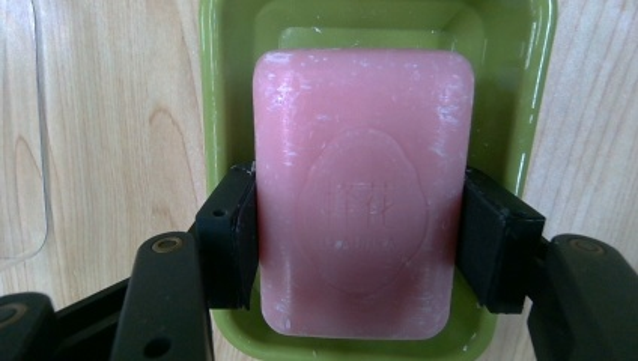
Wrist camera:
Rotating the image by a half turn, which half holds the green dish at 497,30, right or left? Left.
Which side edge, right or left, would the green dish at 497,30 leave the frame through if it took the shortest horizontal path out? Right.
